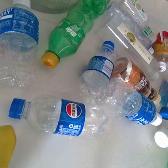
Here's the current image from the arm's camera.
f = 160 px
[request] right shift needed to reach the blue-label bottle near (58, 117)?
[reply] No.
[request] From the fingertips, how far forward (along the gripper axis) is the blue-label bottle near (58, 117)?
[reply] Roughly 11.4 cm.
